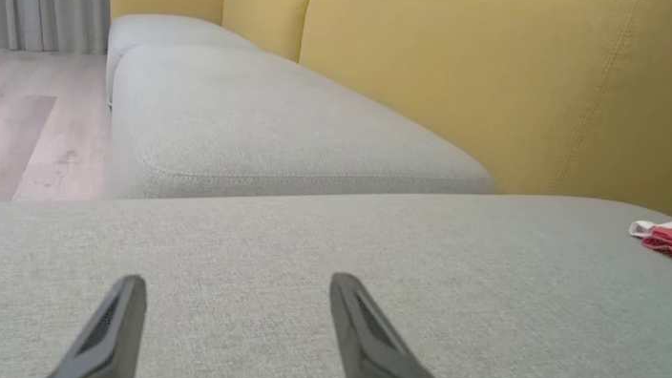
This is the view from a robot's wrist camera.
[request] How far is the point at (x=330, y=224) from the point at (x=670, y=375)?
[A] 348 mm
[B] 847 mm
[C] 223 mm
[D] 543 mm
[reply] C
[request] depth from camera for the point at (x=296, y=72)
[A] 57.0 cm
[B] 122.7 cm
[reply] B
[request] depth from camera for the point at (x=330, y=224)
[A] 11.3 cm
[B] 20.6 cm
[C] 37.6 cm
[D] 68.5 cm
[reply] C
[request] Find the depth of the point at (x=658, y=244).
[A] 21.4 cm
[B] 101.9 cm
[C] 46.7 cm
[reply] C
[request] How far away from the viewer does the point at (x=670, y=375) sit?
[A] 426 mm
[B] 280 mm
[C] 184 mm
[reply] B
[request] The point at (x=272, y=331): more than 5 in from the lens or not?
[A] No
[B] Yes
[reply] B
